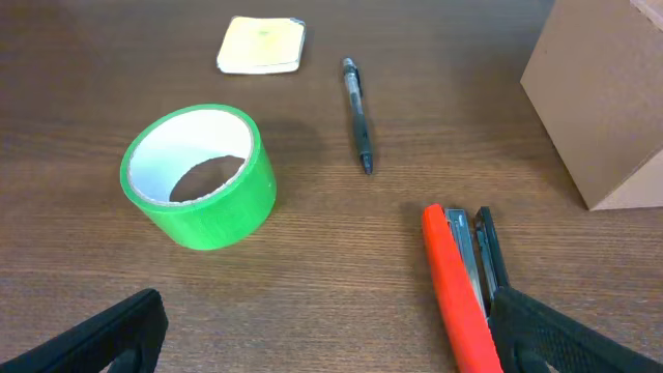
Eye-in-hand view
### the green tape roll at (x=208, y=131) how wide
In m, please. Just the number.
0.098

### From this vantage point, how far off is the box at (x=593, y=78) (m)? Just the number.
0.209

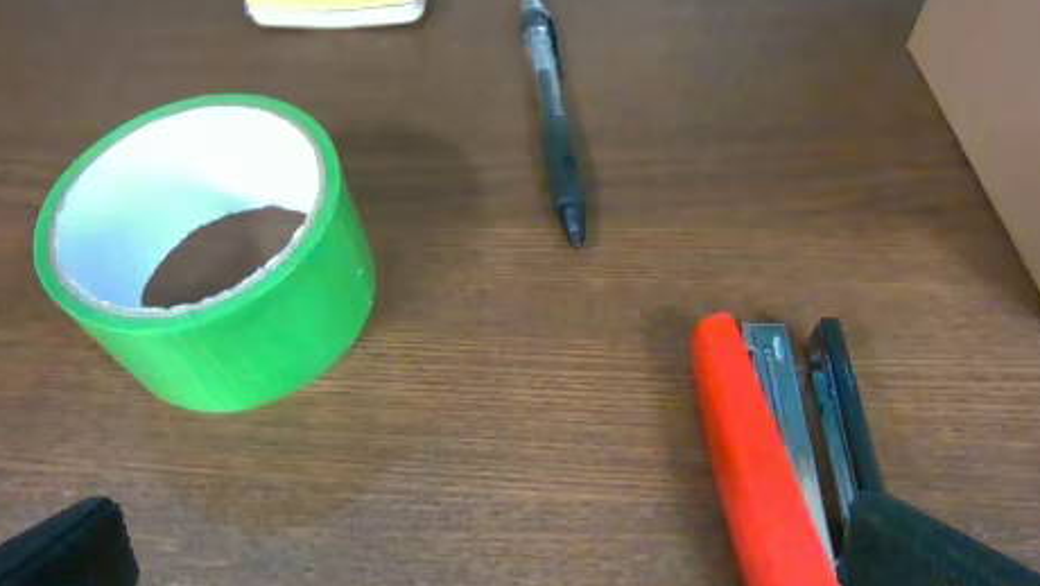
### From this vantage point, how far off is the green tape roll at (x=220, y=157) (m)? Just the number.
0.247

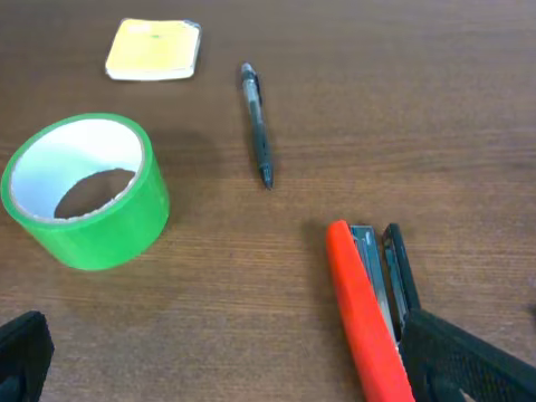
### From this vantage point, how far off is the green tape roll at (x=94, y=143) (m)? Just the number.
0.246

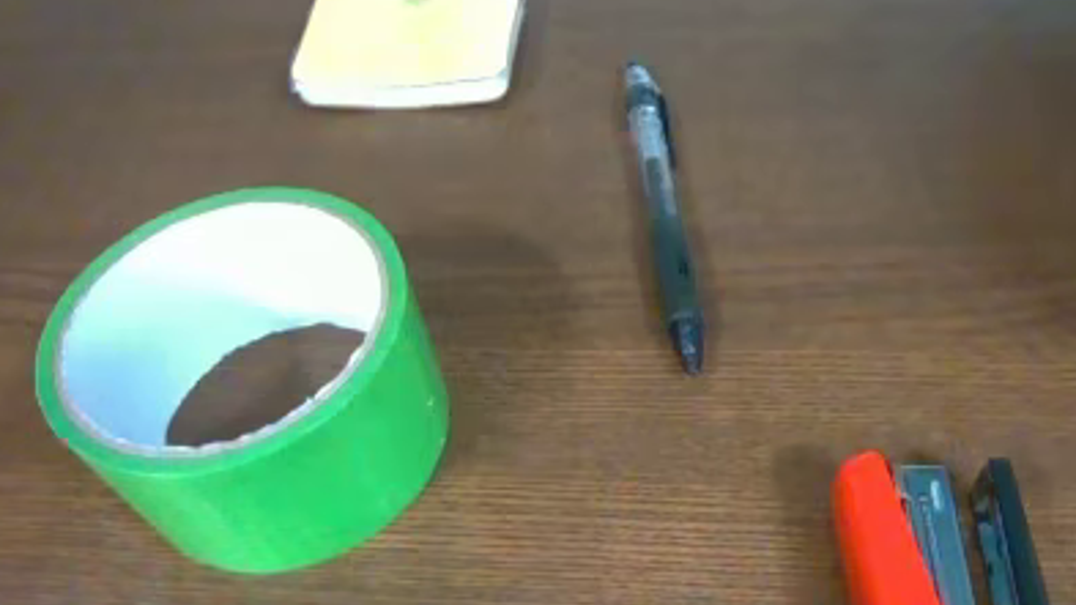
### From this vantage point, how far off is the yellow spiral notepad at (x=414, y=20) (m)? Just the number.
0.349

